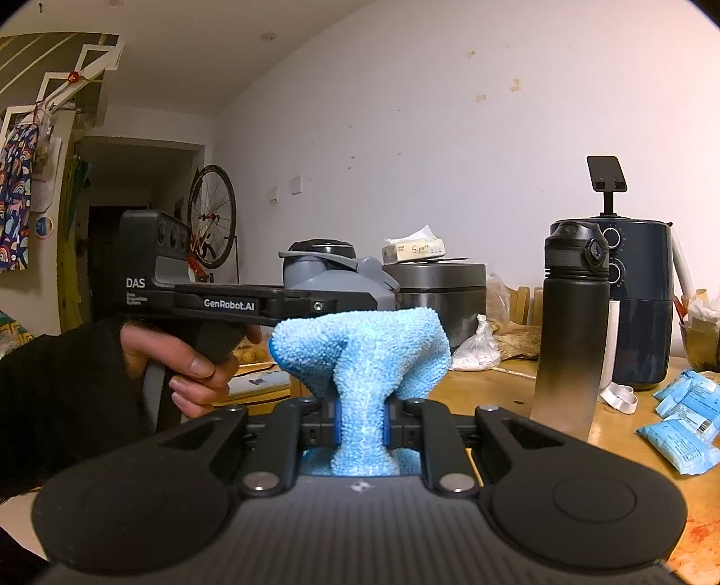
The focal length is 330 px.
Operator: Determine whether point (439, 366) is positioned farther from the camera than point (497, 391). Write 1 for yes and 0 for no.
Robot: 0
Operator: How far away does point (81, 218) sit from the point where this was shot, in cm? No need to be exact. Say it as you would aloud.
Robot: two hundred ninety-nine centimetres
Operator: Guess how far point (613, 274) is from the lens. [cm] No need to be exact. Say it as you would aloud.
Robot: forty-one centimetres
Operator: Along the viewing direction, how far away is point (582, 135), in cm? No need to be exact. Say it as you would aloud.
Robot: seventy-three centimetres
Operator: What is the depth value of point (248, 29), in cm? No need to be exact. Say it as you would aloud.
Robot: one hundred thirty-eight centimetres
Operator: What's the depth to point (155, 106), in cm? No need to be exact. Say it as you would aloud.
Robot: two hundred four centimetres
Operator: How far does point (439, 366) sit from point (497, 391), in cm? No need to be exact. Say it as you would aloud.
Robot: forty-two centimetres
